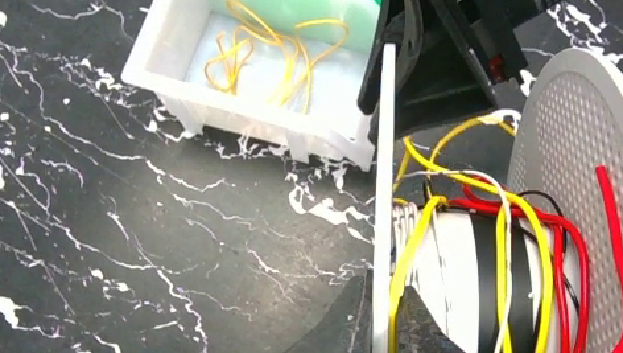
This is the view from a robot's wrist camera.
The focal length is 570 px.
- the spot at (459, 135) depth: 47.7 centimetres
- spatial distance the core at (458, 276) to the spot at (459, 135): 32.0 centimetres
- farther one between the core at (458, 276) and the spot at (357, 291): the core at (458, 276)
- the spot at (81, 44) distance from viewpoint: 51.8 centimetres
